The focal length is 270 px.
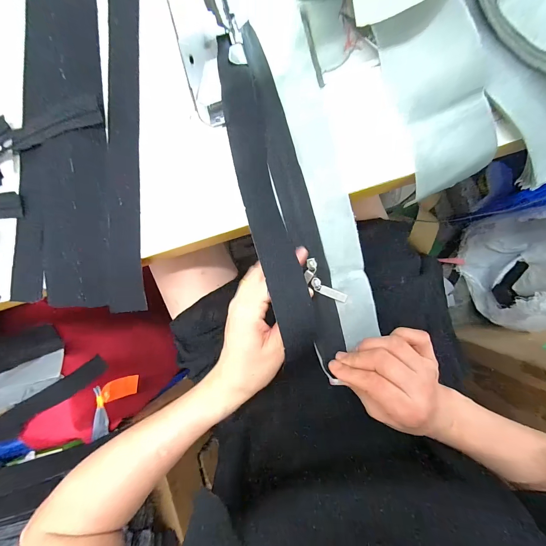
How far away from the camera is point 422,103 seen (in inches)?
10.34

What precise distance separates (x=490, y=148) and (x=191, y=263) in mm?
369

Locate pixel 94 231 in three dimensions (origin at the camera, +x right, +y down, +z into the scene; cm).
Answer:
(-20.3, -4.7, 30.9)

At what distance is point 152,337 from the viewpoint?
602mm

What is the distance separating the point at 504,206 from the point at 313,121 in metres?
0.674

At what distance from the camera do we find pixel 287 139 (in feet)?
0.935

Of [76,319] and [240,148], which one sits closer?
[240,148]

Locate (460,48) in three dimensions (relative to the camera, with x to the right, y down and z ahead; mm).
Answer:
(164, -196, 237)

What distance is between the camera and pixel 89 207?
311 mm

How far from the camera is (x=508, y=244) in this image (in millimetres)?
767

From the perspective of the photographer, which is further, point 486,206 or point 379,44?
point 486,206

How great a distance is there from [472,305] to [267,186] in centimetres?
88.7

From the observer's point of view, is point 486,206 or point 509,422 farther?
point 486,206

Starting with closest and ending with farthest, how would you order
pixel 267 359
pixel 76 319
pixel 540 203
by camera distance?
pixel 267 359 < pixel 76 319 < pixel 540 203

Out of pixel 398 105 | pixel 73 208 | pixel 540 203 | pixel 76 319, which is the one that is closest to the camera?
pixel 398 105

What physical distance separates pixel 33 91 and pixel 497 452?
2.137ft

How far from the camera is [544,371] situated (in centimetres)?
44.9

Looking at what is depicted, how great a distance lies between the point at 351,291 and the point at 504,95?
22.2cm

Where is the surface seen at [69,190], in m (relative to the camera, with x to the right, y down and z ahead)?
(-0.236, -0.095, 0.315)

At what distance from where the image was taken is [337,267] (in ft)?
0.949

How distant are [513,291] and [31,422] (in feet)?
3.824

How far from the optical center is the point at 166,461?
0.258m

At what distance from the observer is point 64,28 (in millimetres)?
321
